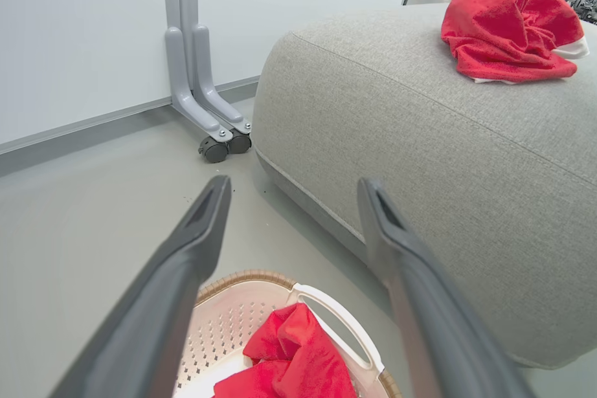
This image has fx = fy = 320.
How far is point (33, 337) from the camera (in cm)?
40.3
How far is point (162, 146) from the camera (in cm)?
74.2
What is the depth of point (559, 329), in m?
0.30
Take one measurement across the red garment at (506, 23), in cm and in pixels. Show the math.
Actual span ≈ 16.8 cm
Opposite edges: (445, 17), (583, 31)
Span in pixels = sqrt((583 - 445)^2 + (31 - 17)^2) = 139 px
